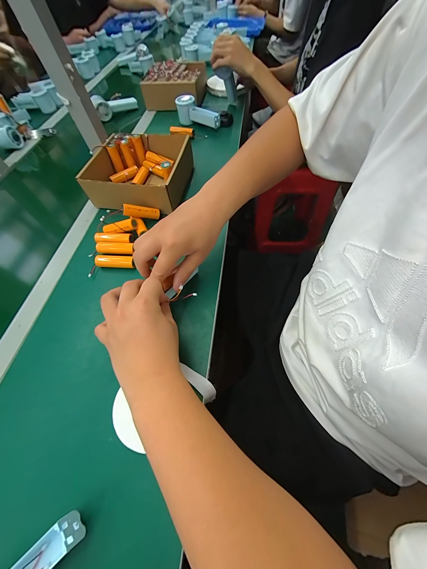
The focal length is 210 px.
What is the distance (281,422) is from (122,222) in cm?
51.1

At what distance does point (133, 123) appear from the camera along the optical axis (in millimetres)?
792

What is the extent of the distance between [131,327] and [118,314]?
2.9cm

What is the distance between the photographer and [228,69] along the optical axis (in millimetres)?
605

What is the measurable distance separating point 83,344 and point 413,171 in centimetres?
46.4

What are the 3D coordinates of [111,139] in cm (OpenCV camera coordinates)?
(-23.6, -33.7, 49.3)

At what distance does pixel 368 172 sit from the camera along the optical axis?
24.4cm

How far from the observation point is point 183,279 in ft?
1.029

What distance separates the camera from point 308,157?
0.345 metres

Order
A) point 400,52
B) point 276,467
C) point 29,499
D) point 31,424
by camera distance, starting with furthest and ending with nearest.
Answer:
1. point 276,467
2. point 31,424
3. point 29,499
4. point 400,52

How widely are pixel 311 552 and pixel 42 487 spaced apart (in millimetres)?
310

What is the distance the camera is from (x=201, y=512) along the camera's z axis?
0.148 m

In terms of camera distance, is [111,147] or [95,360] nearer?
[95,360]

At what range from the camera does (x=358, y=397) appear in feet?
0.841

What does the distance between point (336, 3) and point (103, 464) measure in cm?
95.1

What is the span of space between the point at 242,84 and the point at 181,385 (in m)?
0.964

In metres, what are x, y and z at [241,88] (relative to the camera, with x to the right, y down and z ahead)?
(0.097, -0.690, 0.749)

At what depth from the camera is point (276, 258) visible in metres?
0.541

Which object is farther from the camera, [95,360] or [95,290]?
[95,290]

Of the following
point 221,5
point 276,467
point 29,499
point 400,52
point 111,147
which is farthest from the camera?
point 221,5

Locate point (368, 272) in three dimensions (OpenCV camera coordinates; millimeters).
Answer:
(194, -15, 267)

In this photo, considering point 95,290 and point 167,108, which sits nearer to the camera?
point 95,290

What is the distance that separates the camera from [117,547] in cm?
22.5
